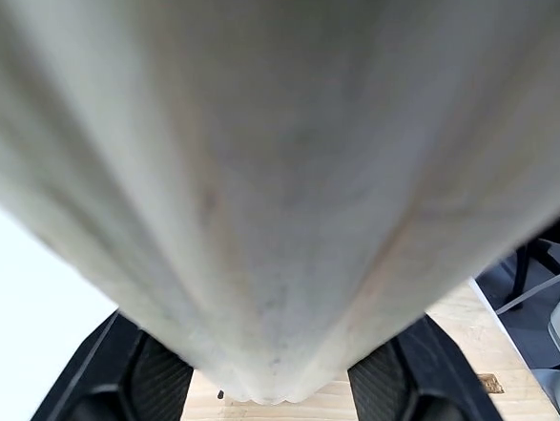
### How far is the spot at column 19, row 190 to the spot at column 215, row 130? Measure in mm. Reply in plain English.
The distance of the spot at column 19, row 190 from the spot at column 215, row 130 is about 35 mm.

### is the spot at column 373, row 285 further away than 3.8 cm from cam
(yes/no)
Yes

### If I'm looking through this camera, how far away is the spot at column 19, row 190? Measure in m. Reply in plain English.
In this image, the depth of the spot at column 19, row 190 is roughly 0.047 m.

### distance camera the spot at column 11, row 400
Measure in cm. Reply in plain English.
The spot at column 11, row 400 is at a depth of 13.9 cm.

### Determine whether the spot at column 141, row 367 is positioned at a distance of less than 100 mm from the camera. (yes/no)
Yes

